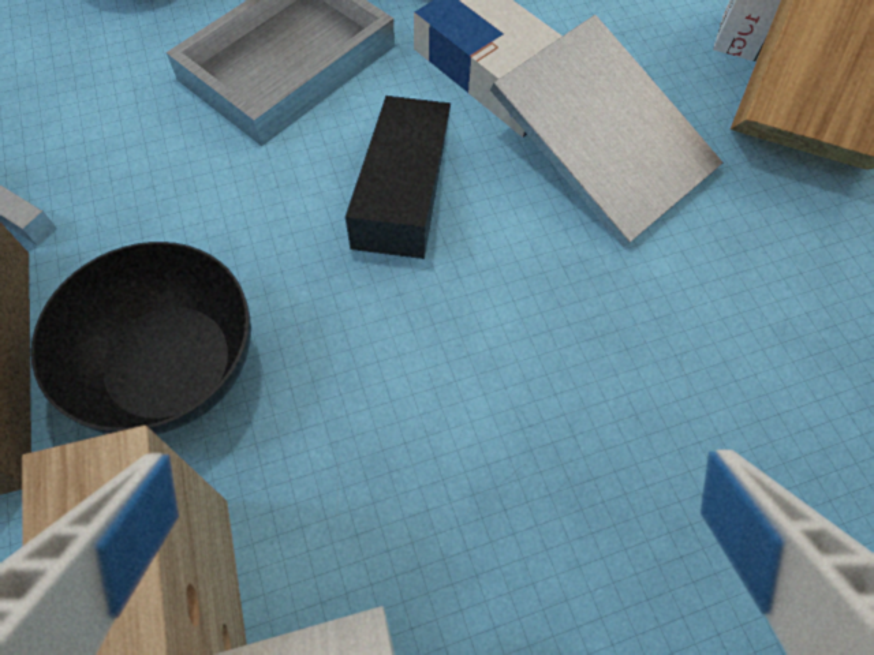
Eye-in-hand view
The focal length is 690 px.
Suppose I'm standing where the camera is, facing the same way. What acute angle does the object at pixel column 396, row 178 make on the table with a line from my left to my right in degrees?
82°
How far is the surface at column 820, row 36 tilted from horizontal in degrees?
38°
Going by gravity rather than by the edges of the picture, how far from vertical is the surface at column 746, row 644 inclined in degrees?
90°
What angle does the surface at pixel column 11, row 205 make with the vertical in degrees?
90°
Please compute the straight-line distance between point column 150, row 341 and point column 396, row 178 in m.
0.16 meters
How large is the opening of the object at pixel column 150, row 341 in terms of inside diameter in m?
0.10 meters
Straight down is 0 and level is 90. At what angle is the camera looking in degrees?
27°
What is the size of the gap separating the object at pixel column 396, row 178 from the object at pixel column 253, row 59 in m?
0.03 meters
